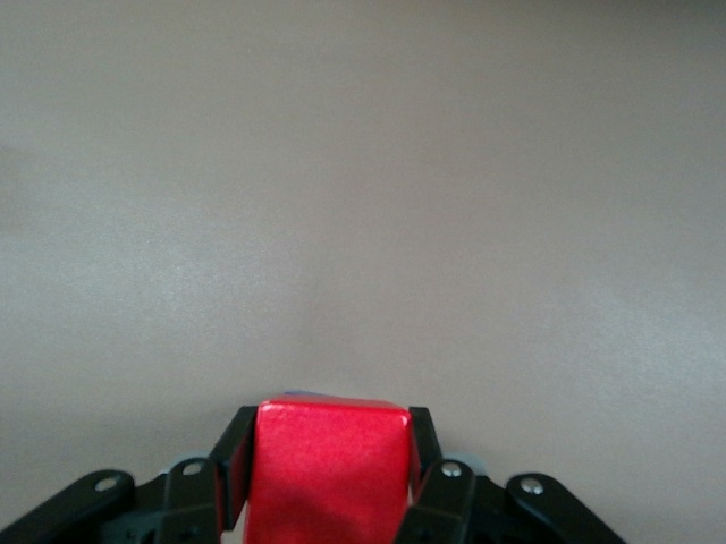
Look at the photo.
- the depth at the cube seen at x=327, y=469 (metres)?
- roughly 0.139 metres
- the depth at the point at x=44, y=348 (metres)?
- roughly 0.236 metres
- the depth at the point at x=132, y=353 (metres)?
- roughly 0.237 metres
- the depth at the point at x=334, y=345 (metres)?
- roughly 0.241 metres
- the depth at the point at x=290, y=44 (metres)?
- roughly 0.285 metres
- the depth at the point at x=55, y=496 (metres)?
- roughly 0.103 metres
